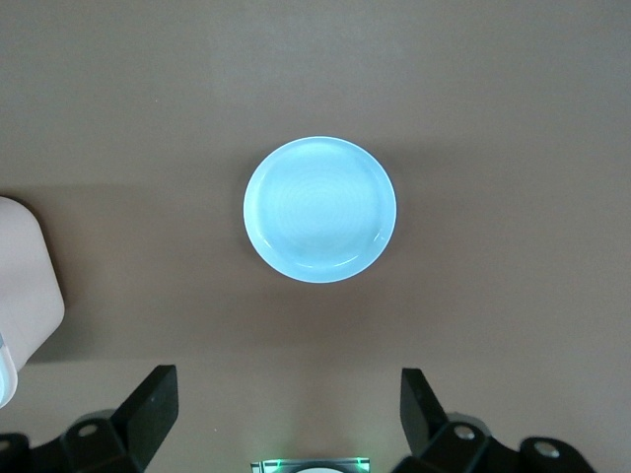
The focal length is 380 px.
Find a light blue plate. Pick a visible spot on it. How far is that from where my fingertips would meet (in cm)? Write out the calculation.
Where the fingertips would meet: pixel (292, 376), depth: about 16.4 cm
Light blue plate: pixel (320, 202), depth: about 47.2 cm
Ahead = object depth - fingertip depth = 47.2 - 16.4 = 30.8 cm
Right of the fingertips: about 1.4 cm
Down from the fingertips: about -10.4 cm
Straight-line distance = sqrt(ahead^2 + right^2 + down^2) = sqrt(30.8^2 + 1.4^2 + (-10.4)^2) = 32.5 cm
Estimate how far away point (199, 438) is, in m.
0.614
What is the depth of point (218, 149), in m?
0.453
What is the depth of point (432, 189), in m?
0.471
